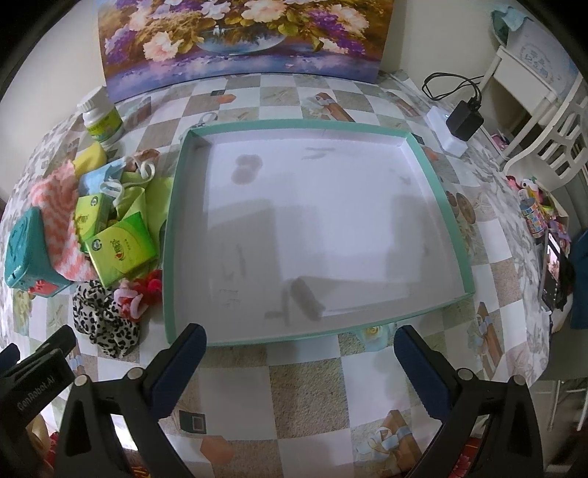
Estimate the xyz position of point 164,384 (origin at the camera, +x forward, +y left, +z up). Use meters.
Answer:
(0.062, 0.049, -0.046)

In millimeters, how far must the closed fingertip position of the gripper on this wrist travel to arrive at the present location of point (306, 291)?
70

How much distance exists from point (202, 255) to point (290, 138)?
0.587 ft

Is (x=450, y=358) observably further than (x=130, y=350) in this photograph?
Yes

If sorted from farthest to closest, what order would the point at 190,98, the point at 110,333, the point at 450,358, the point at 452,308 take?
the point at 190,98
the point at 452,308
the point at 450,358
the point at 110,333

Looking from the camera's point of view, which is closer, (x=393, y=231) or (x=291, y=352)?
(x=291, y=352)

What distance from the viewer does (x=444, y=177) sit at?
0.280 metres

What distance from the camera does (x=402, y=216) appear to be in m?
0.237

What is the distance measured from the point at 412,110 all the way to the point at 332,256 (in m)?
0.372

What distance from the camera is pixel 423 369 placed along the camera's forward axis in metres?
0.073

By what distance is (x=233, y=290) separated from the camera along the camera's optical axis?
19.1 cm

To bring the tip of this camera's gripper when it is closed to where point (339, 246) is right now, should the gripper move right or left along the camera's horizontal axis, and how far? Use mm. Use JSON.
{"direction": "right", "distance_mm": 39}

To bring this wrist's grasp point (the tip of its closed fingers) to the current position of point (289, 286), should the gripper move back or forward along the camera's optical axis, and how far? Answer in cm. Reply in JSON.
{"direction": "forward", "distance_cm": 6.8}

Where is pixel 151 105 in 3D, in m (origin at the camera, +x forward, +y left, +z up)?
(0.280, 0.273, 0.285)

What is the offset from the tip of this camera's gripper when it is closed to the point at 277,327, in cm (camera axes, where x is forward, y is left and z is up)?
(5.6, 1.8, -2.2)

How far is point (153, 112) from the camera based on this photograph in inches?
10.71

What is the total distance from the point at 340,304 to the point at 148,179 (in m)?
0.250

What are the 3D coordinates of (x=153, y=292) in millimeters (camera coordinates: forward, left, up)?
(161, 123, -29)

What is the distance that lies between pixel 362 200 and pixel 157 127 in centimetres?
32.3

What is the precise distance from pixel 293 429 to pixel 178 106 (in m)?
0.465

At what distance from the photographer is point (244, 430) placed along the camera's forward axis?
0.146 metres

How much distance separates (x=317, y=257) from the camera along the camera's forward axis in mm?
209

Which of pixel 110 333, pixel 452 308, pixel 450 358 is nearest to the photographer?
pixel 110 333

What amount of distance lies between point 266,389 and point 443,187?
340 millimetres

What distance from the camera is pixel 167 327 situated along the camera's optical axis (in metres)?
0.147

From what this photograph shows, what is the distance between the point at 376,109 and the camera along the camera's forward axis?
1.021 feet

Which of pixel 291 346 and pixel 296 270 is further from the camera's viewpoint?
pixel 296 270
